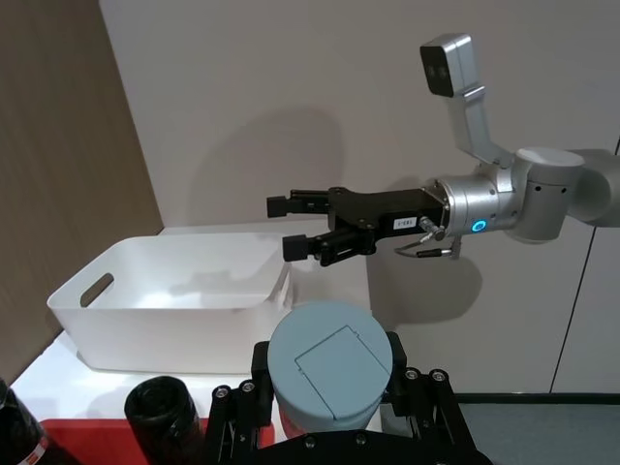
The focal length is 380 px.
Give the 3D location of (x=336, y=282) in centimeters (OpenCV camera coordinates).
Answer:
(4.4, 9.8, 67.9)

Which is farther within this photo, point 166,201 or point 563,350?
point 563,350

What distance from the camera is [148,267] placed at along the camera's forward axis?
65.3 cm

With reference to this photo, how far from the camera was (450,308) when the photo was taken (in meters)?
1.020

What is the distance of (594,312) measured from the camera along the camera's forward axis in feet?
3.321

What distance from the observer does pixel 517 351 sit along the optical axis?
1075mm

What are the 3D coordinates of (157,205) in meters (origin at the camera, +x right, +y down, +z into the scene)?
(-0.374, -0.052, 0.922)

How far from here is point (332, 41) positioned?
2.467 ft

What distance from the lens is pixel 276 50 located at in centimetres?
76.4

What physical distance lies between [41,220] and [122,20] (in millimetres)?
435

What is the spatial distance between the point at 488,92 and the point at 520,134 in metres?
0.120

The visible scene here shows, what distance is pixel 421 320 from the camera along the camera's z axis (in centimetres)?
104.2

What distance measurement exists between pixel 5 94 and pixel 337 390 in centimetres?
62.8

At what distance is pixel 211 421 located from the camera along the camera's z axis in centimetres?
14.7

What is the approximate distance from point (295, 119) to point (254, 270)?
14.12 inches

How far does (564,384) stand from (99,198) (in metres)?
1.335

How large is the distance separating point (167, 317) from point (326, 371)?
1.147 ft

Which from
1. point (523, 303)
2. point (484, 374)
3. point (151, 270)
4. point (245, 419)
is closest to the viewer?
point (245, 419)

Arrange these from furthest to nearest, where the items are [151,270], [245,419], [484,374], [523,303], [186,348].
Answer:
1. [484,374]
2. [523,303]
3. [151,270]
4. [186,348]
5. [245,419]

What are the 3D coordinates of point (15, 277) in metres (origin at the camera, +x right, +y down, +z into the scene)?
(-0.418, 0.071, 0.533)

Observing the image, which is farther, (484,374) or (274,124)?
(484,374)

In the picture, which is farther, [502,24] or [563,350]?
[563,350]

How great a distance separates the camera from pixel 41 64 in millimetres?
589
